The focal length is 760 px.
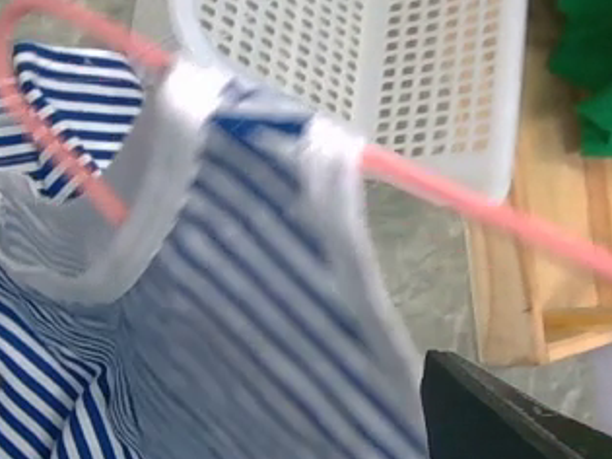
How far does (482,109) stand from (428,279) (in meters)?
0.149

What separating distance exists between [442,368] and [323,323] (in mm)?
39

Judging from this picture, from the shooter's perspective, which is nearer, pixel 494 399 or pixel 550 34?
pixel 494 399

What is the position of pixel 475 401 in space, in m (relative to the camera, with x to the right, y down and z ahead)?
(0.026, 0.026, 0.117)

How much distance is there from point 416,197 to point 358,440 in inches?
16.87

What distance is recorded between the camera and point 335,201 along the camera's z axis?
15.3 centimetres

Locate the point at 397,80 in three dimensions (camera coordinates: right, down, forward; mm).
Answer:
(63, -104, 548)

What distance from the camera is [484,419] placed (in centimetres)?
11.3

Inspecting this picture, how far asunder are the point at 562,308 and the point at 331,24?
0.363 meters

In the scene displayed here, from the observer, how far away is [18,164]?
36.5 centimetres

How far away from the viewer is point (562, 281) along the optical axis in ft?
2.429

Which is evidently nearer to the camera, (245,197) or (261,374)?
(245,197)

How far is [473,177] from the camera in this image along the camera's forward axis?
19.25 inches

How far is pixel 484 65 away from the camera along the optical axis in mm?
517

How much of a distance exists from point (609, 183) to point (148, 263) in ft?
2.248

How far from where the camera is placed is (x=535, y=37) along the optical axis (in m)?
0.746

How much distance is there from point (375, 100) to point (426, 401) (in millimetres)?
424

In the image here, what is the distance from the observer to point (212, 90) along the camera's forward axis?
15.9cm

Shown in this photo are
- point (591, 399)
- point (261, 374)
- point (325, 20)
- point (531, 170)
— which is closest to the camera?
point (261, 374)

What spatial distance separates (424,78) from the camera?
53.9 cm

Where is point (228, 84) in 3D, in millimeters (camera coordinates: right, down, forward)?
(-16, -30, 160)

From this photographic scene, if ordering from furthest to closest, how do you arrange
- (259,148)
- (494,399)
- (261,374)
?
1. (261,374)
2. (259,148)
3. (494,399)

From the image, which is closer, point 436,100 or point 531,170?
point 436,100
